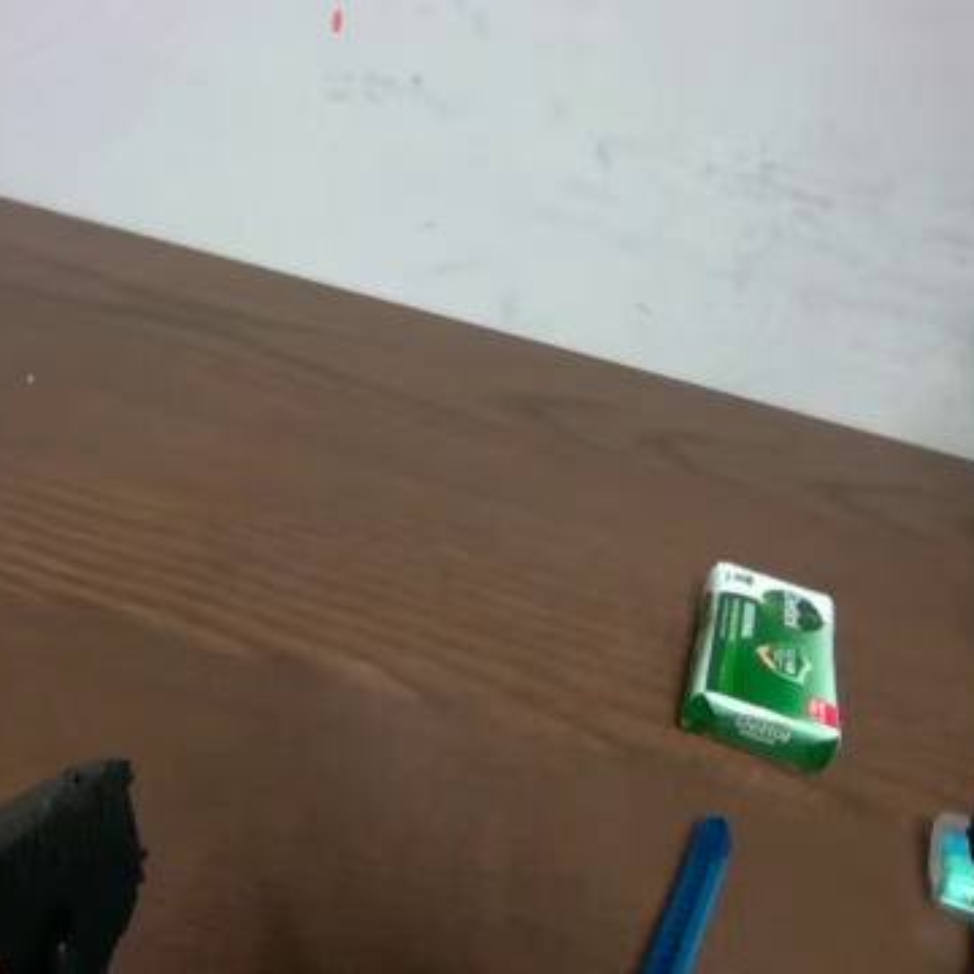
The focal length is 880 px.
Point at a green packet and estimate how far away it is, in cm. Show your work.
Pixel: (758, 693)
Edges: (695, 653), (833, 679)
Apparent size = sqrt((833 - 695)**2 + (679 - 653)**2) = 140 px
Physical size ~ 5.5 cm
Depth = focal length * physical size / apparent size = 880 * 5.5 / 140 = 34.6 cm
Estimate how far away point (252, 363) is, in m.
0.499
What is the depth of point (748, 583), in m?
0.387
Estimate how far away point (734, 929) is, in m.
0.275
